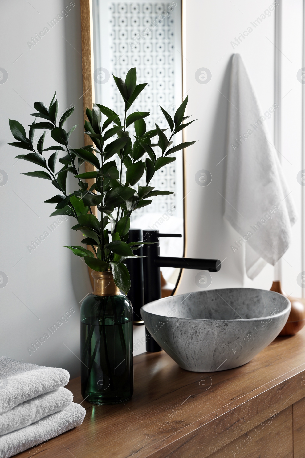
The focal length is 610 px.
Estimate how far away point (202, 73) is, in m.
1.906
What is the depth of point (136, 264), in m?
1.635
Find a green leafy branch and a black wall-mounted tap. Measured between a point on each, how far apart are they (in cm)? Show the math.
Green leafy branch: at (105, 172), depth ≈ 130.0 cm
Black wall-mounted tap: at (152, 273), depth ≈ 163.3 cm
Offset across the image ≈ 25.8 cm
Depth offset = 163.3 - 130.0 = 33.3 cm
Total distance = sqrt(offset across the image^2 + depth offset^2) = sqrt(25.8^2 + 33.3^2) = 42.1 cm
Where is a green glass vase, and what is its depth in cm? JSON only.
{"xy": [106, 343], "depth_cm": 133.5}
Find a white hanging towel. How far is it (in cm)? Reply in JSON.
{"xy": [255, 178], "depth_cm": 199.3}
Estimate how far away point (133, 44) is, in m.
1.660
